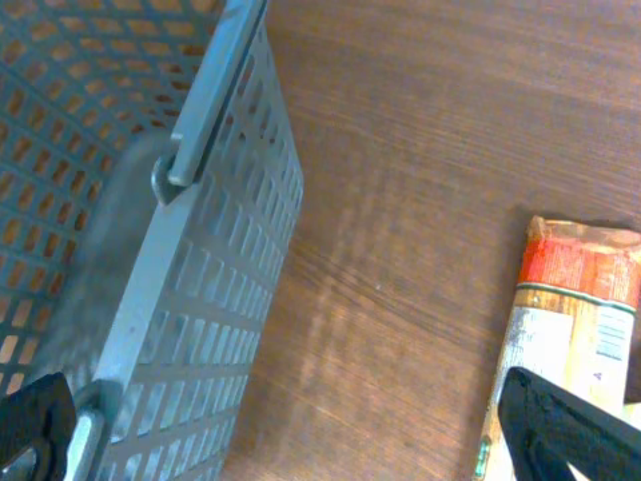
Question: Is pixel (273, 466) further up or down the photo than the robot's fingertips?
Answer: down

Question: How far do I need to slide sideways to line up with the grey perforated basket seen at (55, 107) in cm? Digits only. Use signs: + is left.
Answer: 21.3

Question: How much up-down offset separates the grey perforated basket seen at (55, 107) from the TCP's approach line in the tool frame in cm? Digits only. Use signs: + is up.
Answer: 1.0

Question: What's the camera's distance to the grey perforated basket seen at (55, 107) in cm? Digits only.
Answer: 39.0

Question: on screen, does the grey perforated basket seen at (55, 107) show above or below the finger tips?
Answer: above

